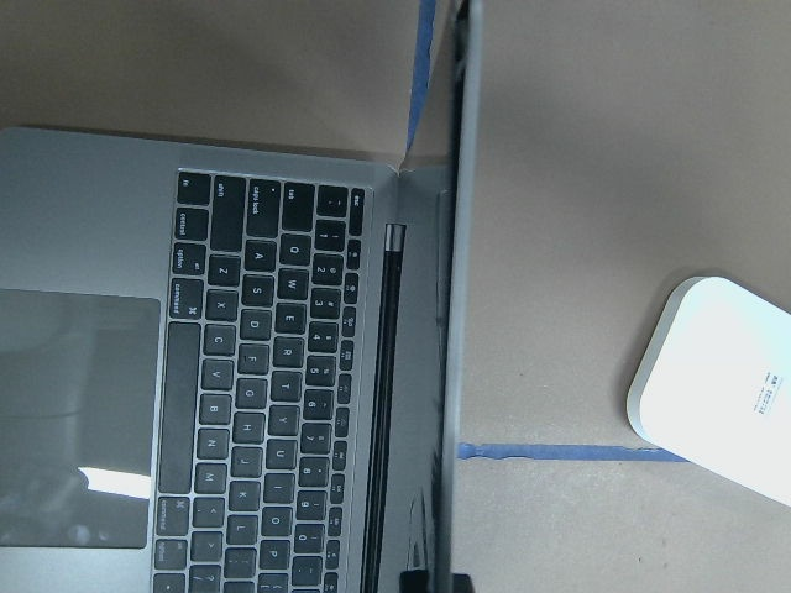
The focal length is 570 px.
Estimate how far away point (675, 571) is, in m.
0.402
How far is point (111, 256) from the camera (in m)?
0.312
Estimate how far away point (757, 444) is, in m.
0.390
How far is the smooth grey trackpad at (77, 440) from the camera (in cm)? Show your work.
True size ≈ 13.8 cm
Endpoints: (75, 546), (80, 294)
Size in pixels = √((80 - 75)² + (546 - 294)²) = 252 px
Distance from the camera = focal length × true size / size in pixels = 570 × 13.8 / 252 = 31.2 cm
